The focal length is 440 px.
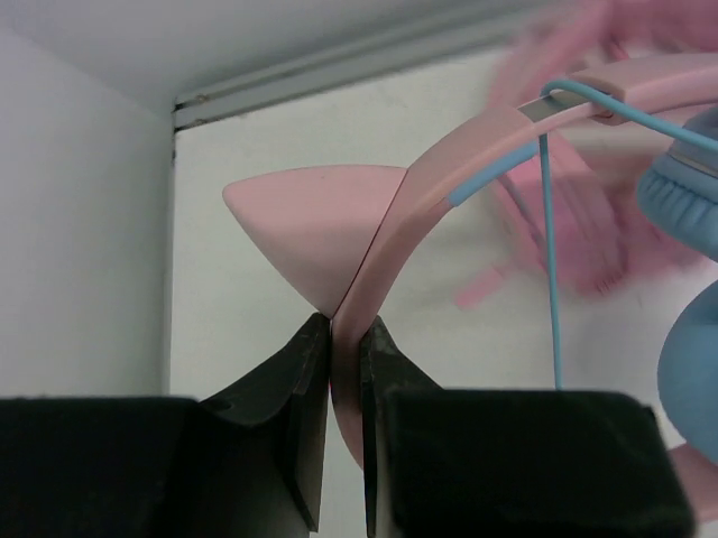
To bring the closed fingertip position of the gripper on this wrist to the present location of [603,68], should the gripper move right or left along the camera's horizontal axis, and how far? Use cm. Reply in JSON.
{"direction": "right", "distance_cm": 6.4}

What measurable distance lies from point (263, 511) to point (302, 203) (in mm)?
78

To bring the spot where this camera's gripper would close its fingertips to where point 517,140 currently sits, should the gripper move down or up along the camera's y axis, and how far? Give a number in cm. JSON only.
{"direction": "up", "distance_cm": 4.7}

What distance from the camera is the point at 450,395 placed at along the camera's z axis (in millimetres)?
34

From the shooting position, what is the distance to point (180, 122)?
1.669 ft

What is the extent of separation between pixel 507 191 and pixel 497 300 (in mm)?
106

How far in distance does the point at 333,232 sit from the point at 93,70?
1.754 ft

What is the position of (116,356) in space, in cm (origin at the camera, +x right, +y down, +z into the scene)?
(-28.9, 9.7, 51.1)

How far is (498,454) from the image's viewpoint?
1.23 inches

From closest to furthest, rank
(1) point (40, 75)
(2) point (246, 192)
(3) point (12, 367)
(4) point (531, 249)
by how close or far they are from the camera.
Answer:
(2) point (246, 192) → (4) point (531, 249) → (3) point (12, 367) → (1) point (40, 75)

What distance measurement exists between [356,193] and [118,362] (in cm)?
50.3

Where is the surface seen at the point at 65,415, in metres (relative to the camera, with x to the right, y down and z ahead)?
(-0.023, 0.011, 0.033)

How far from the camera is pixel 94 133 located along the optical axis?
20.14 inches

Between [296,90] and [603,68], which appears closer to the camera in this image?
[603,68]

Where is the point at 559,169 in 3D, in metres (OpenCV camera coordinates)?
(0.103, -0.055, 0.228)

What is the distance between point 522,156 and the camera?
10.1 cm

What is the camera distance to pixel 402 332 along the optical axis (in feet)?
1.173

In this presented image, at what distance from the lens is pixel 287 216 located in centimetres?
11.9

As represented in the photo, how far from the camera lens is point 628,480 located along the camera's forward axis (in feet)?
0.098

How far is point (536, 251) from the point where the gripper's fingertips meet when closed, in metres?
0.147

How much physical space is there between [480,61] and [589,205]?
19.5 centimetres

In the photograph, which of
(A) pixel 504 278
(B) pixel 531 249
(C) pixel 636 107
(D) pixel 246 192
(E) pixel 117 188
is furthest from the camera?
(E) pixel 117 188

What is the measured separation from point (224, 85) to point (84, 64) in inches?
6.29

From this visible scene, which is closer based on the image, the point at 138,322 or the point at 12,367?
the point at 12,367

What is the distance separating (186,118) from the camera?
505 millimetres

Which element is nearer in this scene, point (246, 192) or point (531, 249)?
point (246, 192)

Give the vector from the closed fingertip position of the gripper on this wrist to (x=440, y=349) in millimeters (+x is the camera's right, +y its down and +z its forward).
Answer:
(67, 42, 194)
